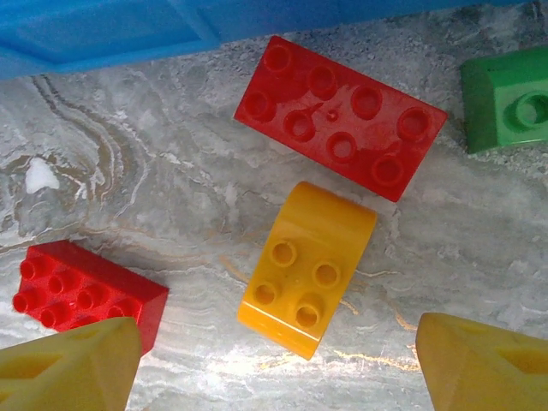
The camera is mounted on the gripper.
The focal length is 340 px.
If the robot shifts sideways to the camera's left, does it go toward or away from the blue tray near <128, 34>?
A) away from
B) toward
B)
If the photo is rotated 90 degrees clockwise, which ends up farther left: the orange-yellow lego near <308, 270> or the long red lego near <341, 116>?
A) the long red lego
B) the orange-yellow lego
B)
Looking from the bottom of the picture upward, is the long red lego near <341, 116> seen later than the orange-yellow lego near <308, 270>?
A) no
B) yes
B)
